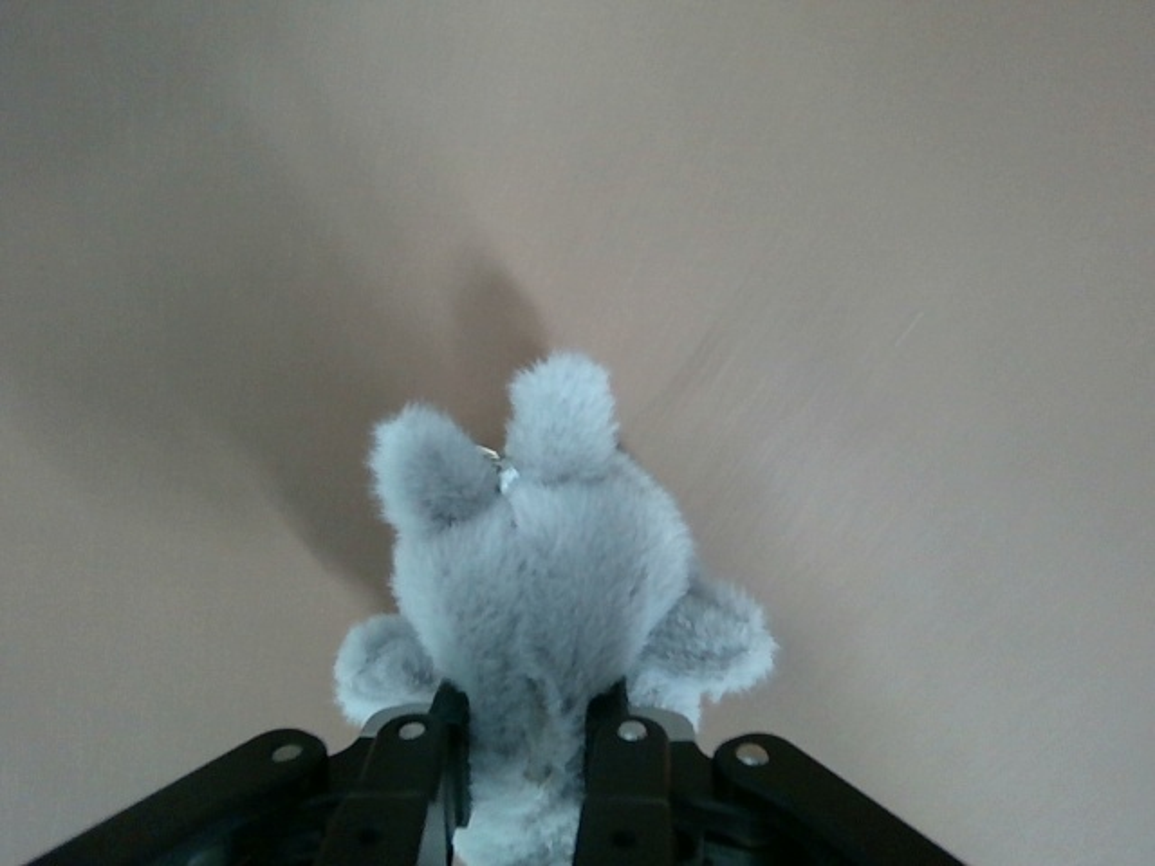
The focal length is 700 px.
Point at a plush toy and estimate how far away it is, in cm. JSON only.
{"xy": [551, 585], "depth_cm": 12.2}
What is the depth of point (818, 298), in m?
0.177
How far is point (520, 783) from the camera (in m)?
0.122
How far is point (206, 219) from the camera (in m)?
0.161
